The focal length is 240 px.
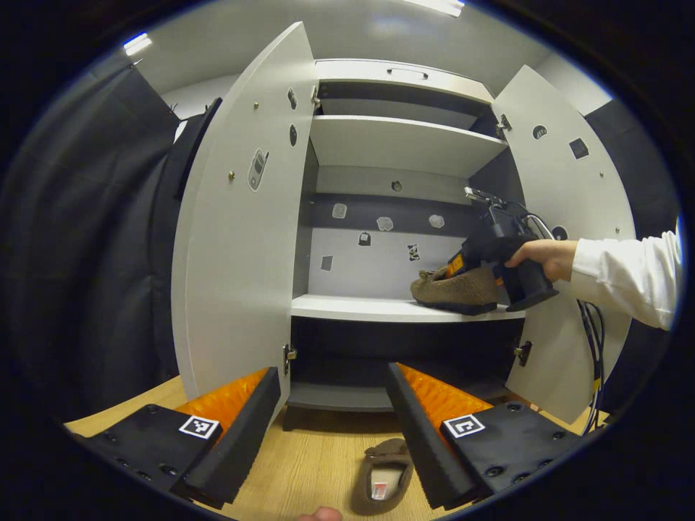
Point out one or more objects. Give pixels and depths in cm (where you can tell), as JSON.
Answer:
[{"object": "white sleeve", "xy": [630, 278]}, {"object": "wooden floor", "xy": [319, 456]}, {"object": "shoe cabinet", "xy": [399, 145], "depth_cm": 55.4}, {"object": "brown fuzzy slipper", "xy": [457, 289], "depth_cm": 38.6}]

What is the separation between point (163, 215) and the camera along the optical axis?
2.349 ft

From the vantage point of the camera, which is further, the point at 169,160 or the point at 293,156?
the point at 169,160

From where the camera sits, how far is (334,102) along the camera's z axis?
1.814 feet

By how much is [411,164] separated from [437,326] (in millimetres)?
576

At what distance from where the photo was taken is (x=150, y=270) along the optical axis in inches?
26.85

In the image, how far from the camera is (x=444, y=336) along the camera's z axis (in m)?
0.635

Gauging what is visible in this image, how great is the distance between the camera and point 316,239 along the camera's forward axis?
699mm

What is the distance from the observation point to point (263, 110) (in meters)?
0.199

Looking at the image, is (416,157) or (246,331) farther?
(416,157)

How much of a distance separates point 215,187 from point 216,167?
0.018 meters

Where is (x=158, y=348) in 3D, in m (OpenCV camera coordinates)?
(-0.817, 0.437, 0.686)

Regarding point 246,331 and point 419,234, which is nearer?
point 246,331

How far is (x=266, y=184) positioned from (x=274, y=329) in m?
0.227

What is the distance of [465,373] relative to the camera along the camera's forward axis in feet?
1.546

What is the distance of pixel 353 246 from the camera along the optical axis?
69.9 cm

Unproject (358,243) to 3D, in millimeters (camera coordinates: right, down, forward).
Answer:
(34, -58, 698)

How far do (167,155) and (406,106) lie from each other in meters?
0.989
